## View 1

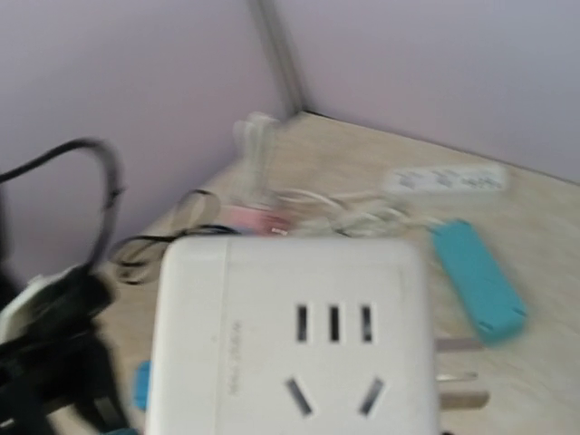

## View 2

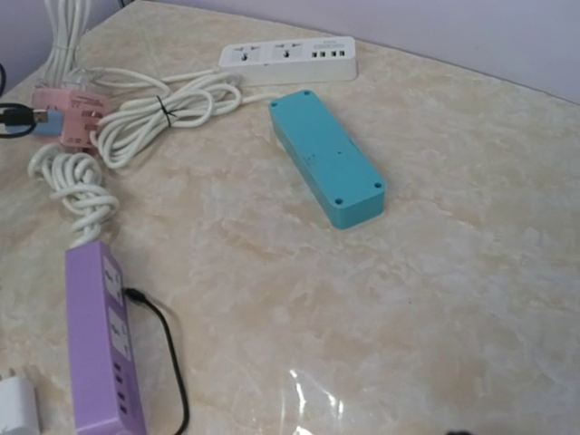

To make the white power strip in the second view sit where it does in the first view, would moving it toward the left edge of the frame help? no
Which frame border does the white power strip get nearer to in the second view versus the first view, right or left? left
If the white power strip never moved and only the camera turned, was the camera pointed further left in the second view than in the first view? no
